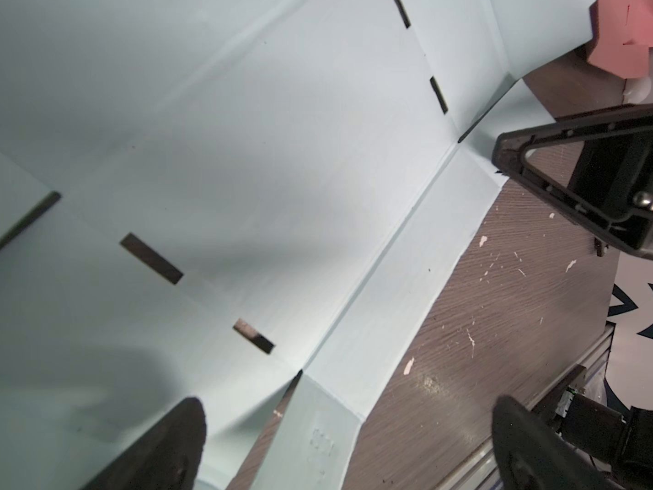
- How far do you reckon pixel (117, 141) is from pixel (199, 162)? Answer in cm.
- Best guess: 2.2 centimetres.
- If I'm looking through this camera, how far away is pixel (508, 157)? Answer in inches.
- Around 6.1 inches.
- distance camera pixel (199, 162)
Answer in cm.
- Roughly 10.6 centimetres.
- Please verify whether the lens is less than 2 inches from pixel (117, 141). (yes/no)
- No
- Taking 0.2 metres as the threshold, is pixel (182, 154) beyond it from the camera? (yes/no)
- No
